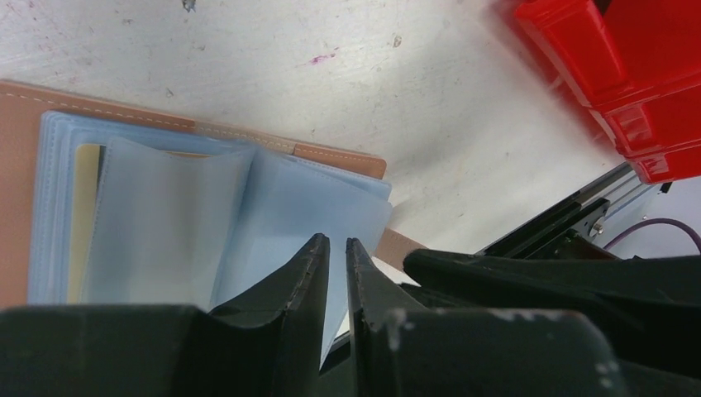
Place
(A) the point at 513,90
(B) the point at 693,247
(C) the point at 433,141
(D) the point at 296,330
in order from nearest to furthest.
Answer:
1. (D) the point at 296,330
2. (C) the point at 433,141
3. (A) the point at 513,90
4. (B) the point at 693,247

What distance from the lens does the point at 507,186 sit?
0.297 m

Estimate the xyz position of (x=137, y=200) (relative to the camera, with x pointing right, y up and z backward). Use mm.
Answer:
(-75, 1, -127)

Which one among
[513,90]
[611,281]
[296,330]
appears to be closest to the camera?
[296,330]

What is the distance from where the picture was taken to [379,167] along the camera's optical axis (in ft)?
0.673

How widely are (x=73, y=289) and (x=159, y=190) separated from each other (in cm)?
4.9

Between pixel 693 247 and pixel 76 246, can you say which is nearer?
pixel 76 246

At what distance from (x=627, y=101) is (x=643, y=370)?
0.710 feet

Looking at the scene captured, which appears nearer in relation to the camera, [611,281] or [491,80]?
[611,281]

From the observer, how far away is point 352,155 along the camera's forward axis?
0.190m

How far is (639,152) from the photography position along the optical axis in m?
0.316

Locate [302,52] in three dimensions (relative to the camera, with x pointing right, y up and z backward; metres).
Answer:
(-0.020, 0.063, -0.150)

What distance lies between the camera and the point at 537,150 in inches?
11.65

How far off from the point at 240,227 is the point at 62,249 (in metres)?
0.064

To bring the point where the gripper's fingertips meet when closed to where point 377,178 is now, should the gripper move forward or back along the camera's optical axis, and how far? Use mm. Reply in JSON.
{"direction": "forward", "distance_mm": 58}

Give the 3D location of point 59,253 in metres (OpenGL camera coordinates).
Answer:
(-0.101, -0.018, -0.124)

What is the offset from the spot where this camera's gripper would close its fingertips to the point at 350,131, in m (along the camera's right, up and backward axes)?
(0.006, 0.053, -0.033)

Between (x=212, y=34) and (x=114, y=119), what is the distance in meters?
0.046

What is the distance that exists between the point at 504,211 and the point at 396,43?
0.660 ft

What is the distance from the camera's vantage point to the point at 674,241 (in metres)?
0.570

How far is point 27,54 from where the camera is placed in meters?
0.105

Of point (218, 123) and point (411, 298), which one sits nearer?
point (411, 298)

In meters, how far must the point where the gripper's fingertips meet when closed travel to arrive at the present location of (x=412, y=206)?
0.104

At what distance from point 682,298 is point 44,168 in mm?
190

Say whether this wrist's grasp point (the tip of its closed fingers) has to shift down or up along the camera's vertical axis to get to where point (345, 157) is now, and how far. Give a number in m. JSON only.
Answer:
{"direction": "up", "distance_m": 0.041}

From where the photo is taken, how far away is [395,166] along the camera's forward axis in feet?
0.698

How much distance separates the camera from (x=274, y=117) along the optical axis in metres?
0.157
